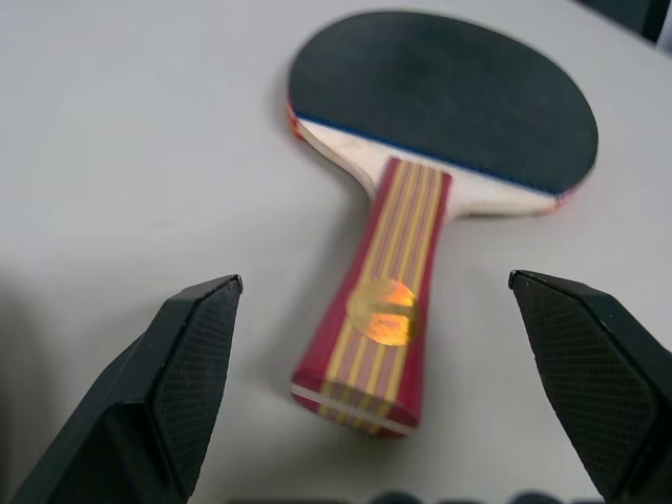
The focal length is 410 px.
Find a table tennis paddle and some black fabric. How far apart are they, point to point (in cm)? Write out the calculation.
Table tennis paddle: at (452, 120), depth ≈ 18.7 cm
Black fabric: at (442, 88), depth ≈ 20.2 cm
Offset across the image ≈ 2.0 cm
Depth offset = 20.2 - 18.7 = 1.5 cm
Total distance = sqrt(offset across the image^2 + depth offset^2) = sqrt(2.0^2 + 1.5^2) = 2.5 cm
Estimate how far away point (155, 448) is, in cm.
6.2
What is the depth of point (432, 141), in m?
0.176
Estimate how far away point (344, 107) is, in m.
0.183
